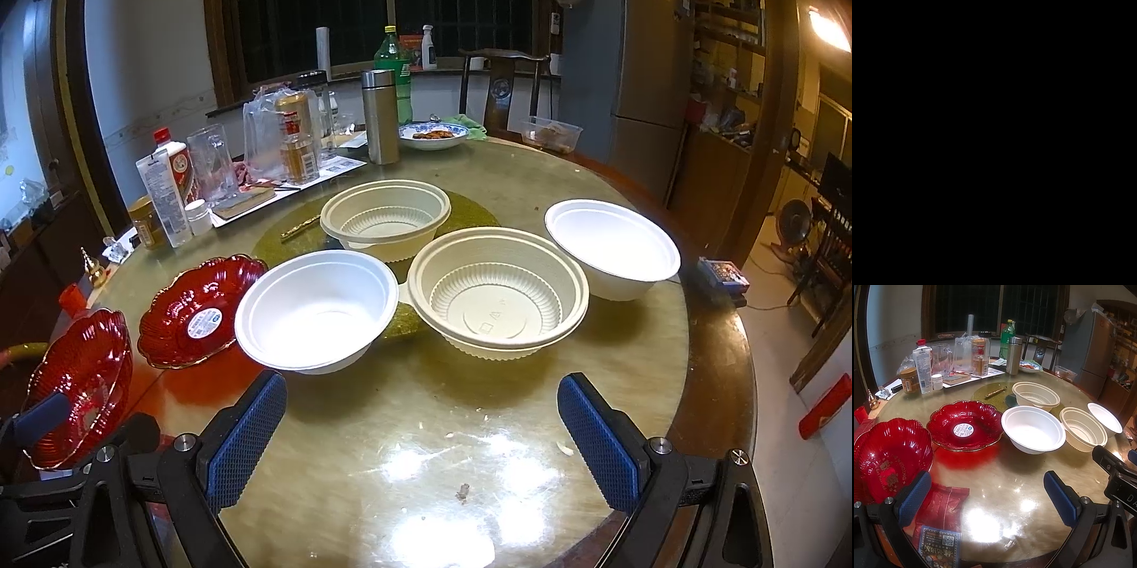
**I want to know how far the white bowl at column 1033, row 430 is from the camera. Answer in millimeters.**
292 millimetres.

**Which sits closer to the camera, the steel flask at column 1014, row 356 or the round label at column 965, row 427, in this frame?**
The round label.

**Is it the spot at pixel column 912, row 362 or the red packet at column 939, row 520 that's farther from the camera?**
The spot at pixel column 912, row 362.

